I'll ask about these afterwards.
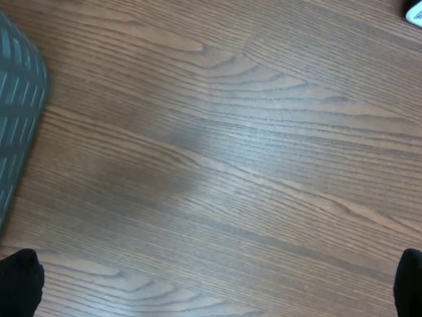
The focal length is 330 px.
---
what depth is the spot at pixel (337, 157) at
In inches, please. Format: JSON {"result_in": 16.0}
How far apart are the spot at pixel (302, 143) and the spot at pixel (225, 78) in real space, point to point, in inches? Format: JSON {"result_in": 4.8}
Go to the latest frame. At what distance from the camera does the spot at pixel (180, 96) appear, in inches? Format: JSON {"result_in": 15.0}
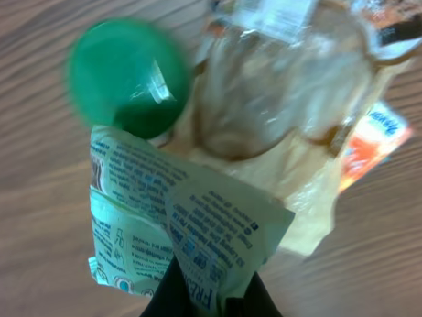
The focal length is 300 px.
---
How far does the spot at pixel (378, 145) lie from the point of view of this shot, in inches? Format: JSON {"result_in": 9.3}
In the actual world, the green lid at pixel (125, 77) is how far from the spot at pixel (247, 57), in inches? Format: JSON {"result_in": 4.0}
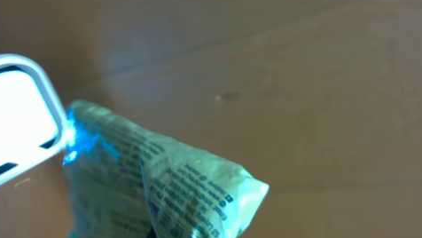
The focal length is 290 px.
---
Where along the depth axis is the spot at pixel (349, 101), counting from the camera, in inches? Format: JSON {"result_in": 8.4}
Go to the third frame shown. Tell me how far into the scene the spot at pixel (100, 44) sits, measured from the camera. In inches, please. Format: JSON {"result_in": 9.9}
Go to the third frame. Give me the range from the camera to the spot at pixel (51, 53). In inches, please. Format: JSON {"result_in": 10.6}
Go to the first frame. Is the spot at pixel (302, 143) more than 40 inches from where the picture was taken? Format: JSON {"result": false}
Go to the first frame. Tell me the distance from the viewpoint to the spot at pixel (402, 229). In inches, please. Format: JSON {"result_in": 16.6}
